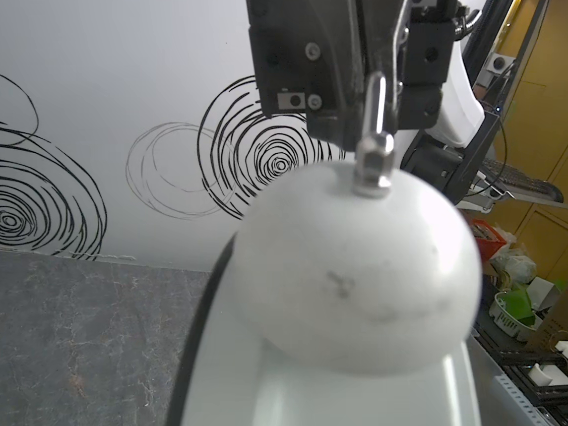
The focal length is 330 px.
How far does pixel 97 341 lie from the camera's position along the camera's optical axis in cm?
52.8

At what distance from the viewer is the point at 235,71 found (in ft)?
2.095

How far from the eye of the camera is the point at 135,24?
1.911ft

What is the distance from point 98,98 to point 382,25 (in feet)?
2.027

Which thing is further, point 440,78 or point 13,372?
point 13,372

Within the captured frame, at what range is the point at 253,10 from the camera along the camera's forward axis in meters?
0.156

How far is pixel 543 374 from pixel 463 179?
23.73 inches

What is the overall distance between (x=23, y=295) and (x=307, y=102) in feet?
1.955

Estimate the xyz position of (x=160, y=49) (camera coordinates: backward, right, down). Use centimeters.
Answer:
(-60.4, -20.3, -25.8)

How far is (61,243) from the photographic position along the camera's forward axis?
714 mm

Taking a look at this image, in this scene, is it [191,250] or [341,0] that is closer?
[341,0]

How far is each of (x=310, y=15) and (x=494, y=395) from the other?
0.791m

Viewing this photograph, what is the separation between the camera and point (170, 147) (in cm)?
67.5

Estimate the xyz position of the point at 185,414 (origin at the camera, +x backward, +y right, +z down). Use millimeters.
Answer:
(-70, -20, 39)

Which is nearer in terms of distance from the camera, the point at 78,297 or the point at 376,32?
the point at 376,32

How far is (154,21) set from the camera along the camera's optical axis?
586mm

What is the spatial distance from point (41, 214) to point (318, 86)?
69.7cm

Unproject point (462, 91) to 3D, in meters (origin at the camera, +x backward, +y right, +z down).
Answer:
(-0.363, 0.207, -0.132)

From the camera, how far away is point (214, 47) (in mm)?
617

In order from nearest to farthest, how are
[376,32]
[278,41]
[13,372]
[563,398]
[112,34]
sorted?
[376,32], [278,41], [13,372], [112,34], [563,398]

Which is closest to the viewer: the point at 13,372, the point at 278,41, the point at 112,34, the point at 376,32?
the point at 376,32

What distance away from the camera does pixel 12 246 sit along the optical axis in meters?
0.699

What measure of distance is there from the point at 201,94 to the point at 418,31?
0.541 m
